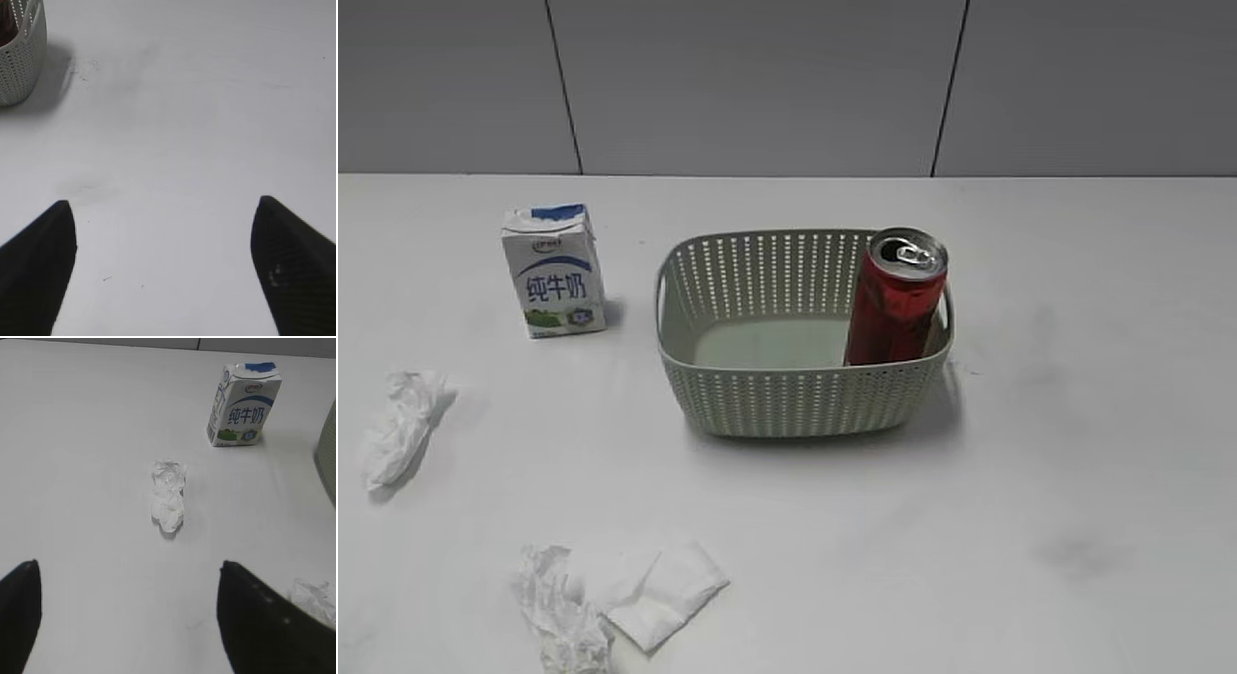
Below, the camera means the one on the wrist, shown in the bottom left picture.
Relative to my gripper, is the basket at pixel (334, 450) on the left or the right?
Right.
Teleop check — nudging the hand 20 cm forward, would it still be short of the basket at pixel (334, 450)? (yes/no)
Yes.
